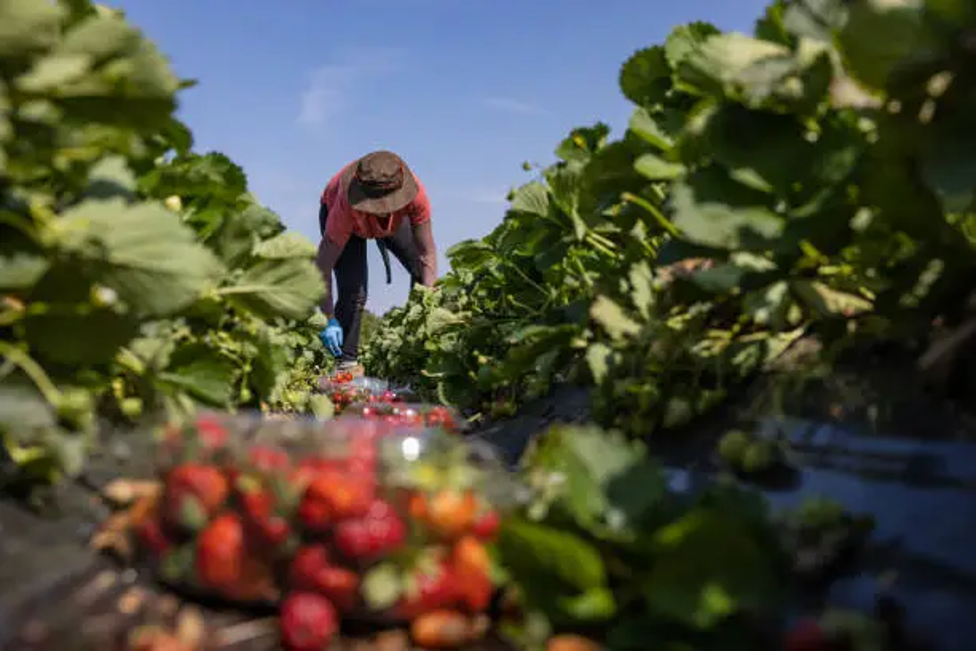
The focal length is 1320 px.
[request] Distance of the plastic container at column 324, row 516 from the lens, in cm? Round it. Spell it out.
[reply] sixty-five centimetres
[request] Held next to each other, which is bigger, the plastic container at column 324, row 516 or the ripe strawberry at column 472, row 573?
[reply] the plastic container
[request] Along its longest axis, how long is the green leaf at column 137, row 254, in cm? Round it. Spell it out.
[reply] ten centimetres
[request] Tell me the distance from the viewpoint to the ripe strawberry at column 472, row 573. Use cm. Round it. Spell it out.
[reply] sixty-four centimetres
